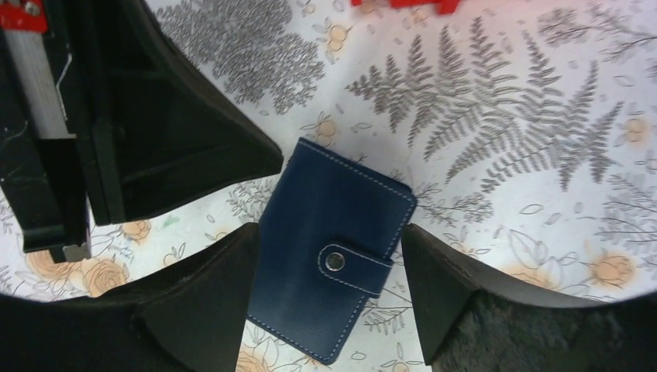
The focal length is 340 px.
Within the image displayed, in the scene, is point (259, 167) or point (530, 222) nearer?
point (259, 167)

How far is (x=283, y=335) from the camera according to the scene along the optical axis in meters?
0.181

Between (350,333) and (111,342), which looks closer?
(111,342)

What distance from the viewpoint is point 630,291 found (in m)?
0.186

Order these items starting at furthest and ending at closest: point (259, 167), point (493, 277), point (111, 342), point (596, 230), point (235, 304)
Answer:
point (596, 230) → point (259, 167) → point (235, 304) → point (493, 277) → point (111, 342)

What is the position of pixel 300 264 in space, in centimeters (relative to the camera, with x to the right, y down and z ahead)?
(-1.7, 4.1, 18.2)

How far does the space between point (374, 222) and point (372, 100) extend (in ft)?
0.246

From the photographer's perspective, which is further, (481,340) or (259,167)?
(259,167)

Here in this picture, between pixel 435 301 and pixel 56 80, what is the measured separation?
11.9 centimetres

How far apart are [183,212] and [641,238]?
0.886ft

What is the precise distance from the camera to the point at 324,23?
20.8 centimetres

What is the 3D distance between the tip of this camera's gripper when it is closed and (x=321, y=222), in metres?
0.035

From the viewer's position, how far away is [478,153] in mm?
197

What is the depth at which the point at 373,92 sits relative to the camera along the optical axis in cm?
20.4

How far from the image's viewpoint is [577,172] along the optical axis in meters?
0.192

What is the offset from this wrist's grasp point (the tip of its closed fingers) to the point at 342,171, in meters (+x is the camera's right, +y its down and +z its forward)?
(0.007, -0.028, 0.036)

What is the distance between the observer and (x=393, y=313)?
197mm

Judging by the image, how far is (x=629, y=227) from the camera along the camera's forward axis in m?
0.188

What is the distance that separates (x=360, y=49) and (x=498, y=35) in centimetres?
8.3

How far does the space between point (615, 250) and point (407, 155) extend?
5.09 inches

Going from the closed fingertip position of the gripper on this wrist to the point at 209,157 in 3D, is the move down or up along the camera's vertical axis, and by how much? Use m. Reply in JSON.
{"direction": "up", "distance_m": 0.033}

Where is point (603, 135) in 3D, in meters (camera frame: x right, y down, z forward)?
(0.157, -0.032, 0.192)

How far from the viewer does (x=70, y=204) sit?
111 mm

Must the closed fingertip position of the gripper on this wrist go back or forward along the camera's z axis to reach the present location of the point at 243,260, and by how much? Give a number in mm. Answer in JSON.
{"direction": "back", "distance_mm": 26}

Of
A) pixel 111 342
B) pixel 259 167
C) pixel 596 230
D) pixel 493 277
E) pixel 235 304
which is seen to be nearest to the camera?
pixel 111 342

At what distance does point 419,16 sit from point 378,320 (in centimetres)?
18.5

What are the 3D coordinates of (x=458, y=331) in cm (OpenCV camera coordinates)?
(3.2, 3.6, 8.4)
